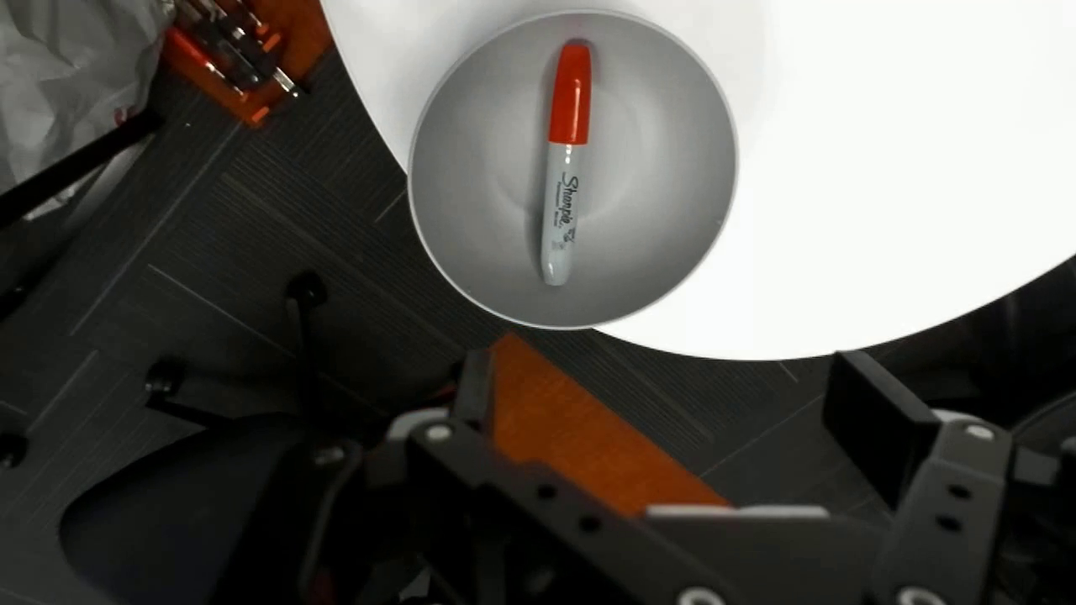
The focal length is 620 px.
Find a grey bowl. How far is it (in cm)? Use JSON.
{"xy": [677, 192], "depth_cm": 36.2}
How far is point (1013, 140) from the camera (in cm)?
38.8
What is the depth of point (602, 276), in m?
0.376
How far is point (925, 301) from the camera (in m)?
0.449
